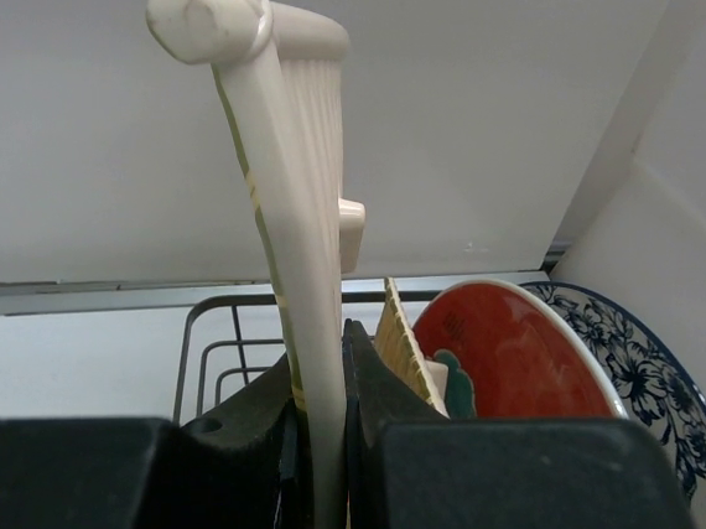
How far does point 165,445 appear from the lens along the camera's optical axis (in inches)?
1.28

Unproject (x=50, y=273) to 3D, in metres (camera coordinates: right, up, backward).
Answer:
(-0.277, -0.008, -0.443)

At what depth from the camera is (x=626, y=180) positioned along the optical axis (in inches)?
18.88

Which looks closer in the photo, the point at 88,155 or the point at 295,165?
the point at 295,165

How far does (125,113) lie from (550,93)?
0.346 meters

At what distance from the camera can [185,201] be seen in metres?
0.421

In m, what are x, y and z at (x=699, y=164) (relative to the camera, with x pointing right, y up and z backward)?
(0.287, 0.083, -0.403)

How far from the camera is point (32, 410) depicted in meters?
0.352

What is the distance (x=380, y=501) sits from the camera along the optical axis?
1.18 inches

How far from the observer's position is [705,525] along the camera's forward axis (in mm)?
174

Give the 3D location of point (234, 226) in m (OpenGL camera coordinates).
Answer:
(-0.108, 0.035, -0.448)

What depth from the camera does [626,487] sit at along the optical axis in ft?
0.100

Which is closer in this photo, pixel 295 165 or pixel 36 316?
pixel 295 165

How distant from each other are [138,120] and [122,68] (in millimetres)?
39

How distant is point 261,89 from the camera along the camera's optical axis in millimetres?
66

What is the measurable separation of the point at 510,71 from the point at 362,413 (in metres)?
0.391

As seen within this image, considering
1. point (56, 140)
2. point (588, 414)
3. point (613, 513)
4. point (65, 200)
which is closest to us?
point (613, 513)

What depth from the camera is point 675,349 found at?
42.9cm

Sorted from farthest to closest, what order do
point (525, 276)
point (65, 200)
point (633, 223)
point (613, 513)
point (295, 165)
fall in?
point (525, 276) → point (633, 223) → point (65, 200) → point (295, 165) → point (613, 513)

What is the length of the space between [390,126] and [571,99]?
0.165 m

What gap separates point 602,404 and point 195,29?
6.63 inches

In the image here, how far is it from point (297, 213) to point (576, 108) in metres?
0.441

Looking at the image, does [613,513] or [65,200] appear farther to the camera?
[65,200]
